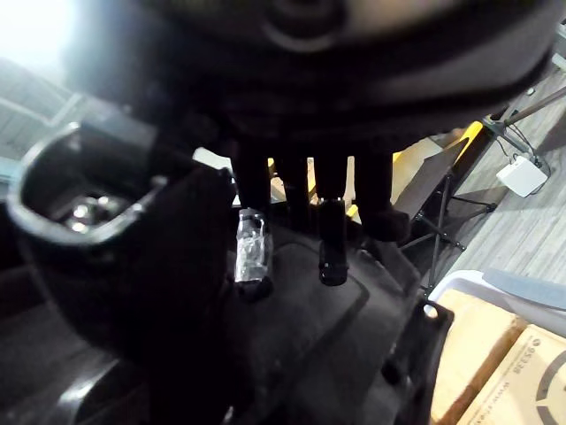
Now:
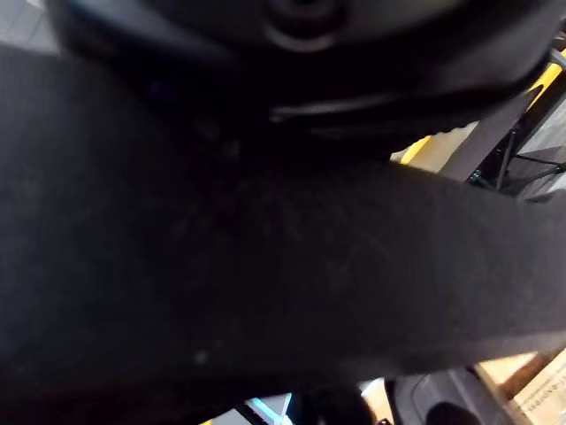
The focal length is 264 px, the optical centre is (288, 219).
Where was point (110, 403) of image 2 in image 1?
on the gripper
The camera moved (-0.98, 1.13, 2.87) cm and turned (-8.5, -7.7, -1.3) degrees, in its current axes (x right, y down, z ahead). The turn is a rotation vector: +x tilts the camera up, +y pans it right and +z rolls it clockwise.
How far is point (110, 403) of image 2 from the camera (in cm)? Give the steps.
Same point in image 1: it moves with the camera, so can't triangulate
Depth by eye ≈ 4.2 cm
